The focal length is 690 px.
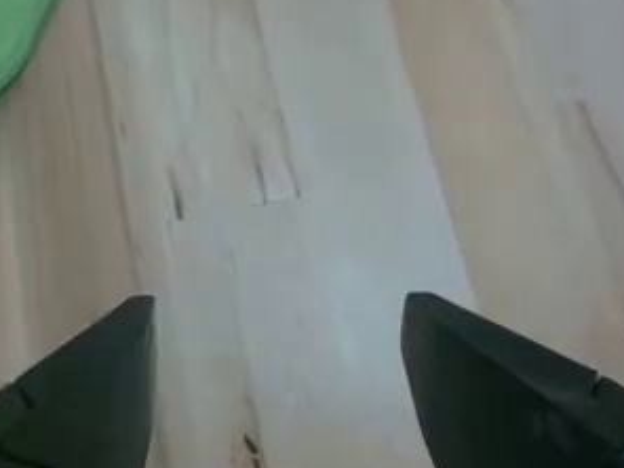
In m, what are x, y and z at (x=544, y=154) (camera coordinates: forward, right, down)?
(0.226, 0.072, -0.025)

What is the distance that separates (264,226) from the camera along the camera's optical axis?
20.7 centimetres

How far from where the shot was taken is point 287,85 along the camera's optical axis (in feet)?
0.72

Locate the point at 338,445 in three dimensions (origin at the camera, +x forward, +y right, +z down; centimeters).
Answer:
(19.4, 0.6, 5.8)

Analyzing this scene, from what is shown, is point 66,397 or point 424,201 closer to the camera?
point 66,397

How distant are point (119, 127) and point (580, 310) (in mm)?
149

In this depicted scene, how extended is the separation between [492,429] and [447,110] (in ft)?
0.51

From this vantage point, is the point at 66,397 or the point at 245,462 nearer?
the point at 66,397

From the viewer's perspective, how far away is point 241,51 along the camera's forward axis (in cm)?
22.1

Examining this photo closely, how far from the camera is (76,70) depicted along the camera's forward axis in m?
0.21

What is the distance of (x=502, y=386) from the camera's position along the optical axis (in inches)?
3.19

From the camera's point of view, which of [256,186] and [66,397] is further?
[256,186]

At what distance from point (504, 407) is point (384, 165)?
0.14 metres

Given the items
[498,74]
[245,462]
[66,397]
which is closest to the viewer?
[66,397]

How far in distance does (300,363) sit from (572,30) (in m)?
0.14

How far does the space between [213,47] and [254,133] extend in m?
0.03

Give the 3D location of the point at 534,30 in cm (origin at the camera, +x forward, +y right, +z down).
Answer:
(23.8, 7.3, -6.9)

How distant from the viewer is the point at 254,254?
8.06 inches

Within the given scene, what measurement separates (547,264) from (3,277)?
162mm

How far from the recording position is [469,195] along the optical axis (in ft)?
0.72

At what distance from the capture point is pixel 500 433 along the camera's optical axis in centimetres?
8.2

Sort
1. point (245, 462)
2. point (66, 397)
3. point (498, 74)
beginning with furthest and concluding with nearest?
point (498, 74) → point (245, 462) → point (66, 397)

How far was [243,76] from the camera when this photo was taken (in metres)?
0.22
